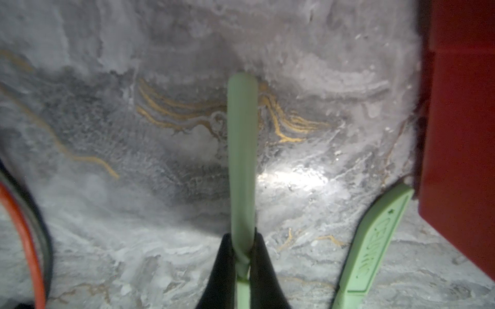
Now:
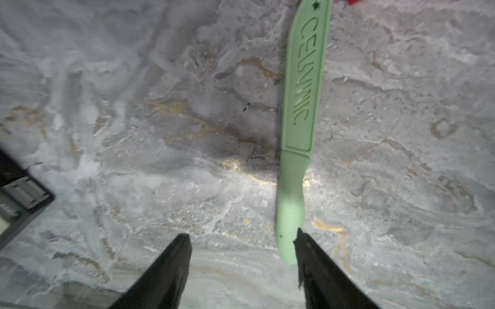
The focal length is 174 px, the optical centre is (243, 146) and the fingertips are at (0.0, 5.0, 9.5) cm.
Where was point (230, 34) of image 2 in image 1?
[311, 223]
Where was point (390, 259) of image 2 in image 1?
out of view
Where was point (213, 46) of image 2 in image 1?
[295, 230]
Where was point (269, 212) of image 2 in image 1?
out of view
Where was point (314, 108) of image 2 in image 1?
[375, 267]
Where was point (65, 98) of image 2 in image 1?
[138, 273]
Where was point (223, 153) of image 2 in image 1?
[289, 291]
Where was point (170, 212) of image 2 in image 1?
out of view
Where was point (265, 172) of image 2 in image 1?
[321, 298]
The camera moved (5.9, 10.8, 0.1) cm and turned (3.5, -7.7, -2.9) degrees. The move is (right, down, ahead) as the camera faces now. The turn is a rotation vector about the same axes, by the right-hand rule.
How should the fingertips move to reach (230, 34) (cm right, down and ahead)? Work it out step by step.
In image 1: (311, 223)
Lens distortion: small
Without the rotation = (311, 223) rotated by (-3.5, 7.7, 2.9) degrees = (338, 246)
Shift in y = 246 - 34 = 212 px
Pixels from centre = 246 - 146 = 100 px
Depth = (focal length * move down - pixels from centre * move ahead) / shift = (174 * 10.8 - 100 * 0.1) / 212 = (1879.2 - 10) / 212 = 1869.2 / 212 = 8.8 cm
Right of the camera ≈ -0.7 cm
Down from the camera ≈ -5.3 cm
Offset = (right, down, depth) - fingertips = (-0.7, -5.3, 8.8) - (0.0, 5.0, 9.5) = (-0.7, -10.3, -0.7) cm
Would closing now pinch that exact spot? no
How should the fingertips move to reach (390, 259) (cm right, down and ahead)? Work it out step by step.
In image 1: out of view, so can't triangulate
Estimated depth ≈ 14.1 cm
Right of the camera ≈ 11.9 cm
Down from the camera ≈ 8.6 cm
Offset = (right, down, depth) - fingertips = (11.9, 8.6, 14.1) - (0.0, 5.0, 9.5) = (11.9, 3.6, 4.6) cm
Would closing now pinch that exact spot? no
